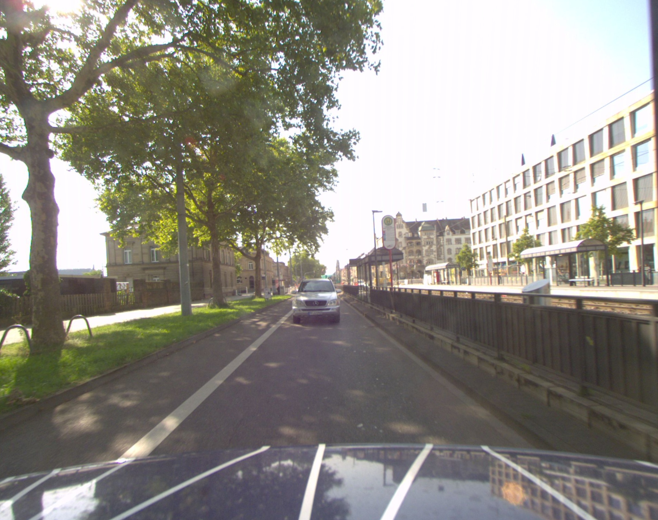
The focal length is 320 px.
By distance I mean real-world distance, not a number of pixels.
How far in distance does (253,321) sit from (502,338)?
11399 millimetres

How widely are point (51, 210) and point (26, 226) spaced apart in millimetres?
647

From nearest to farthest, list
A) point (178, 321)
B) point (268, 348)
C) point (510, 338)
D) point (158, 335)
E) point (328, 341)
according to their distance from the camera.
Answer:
point (510, 338), point (268, 348), point (328, 341), point (158, 335), point (178, 321)

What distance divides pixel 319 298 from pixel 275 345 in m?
3.79

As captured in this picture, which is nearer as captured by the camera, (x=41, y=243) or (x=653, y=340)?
(x=653, y=340)

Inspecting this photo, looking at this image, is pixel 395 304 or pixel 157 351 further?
pixel 395 304

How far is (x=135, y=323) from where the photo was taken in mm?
15199

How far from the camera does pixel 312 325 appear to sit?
12.1m

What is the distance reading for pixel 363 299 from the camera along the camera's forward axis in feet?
63.5

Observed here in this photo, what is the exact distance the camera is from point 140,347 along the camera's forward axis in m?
8.22

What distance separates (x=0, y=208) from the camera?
26658 millimetres

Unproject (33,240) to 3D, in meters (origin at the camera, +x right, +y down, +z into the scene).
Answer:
(-7.32, -0.48, 7.75)

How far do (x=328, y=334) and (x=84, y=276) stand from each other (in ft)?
69.2

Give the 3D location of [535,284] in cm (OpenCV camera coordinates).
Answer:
(1609, 197, 2503)

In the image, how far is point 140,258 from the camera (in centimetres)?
4174

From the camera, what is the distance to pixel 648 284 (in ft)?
56.7

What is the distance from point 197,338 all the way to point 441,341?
686 centimetres

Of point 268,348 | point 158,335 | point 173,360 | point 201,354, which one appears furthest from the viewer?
point 158,335

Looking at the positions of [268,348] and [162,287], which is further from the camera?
[162,287]

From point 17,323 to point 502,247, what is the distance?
69.8 meters

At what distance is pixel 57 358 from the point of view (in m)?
7.04

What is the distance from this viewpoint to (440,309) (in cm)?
647

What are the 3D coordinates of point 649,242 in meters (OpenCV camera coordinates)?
(34.42, -1.71, 35.08)
